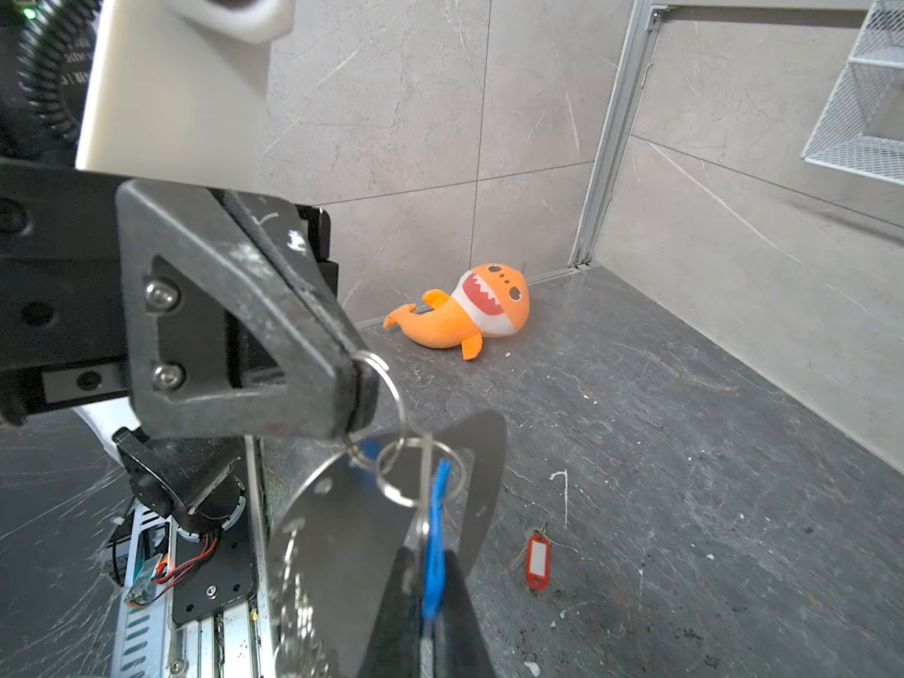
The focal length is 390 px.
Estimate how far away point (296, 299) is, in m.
0.09
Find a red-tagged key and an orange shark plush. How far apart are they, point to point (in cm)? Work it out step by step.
Red-tagged key: at (537, 545), depth ≈ 40.0 cm
Orange shark plush: at (483, 309), depth ≈ 59.3 cm
Difference in the image plane ≈ 24.6 cm
Depth difference = 59.3 - 40.0 = 19.3 cm
Straight-line distance = √(difference in the image plane² + depth difference²) = √(24.6² + 19.3²) = 31.3 cm
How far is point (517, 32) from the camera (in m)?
0.59
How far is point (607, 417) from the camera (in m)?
0.53
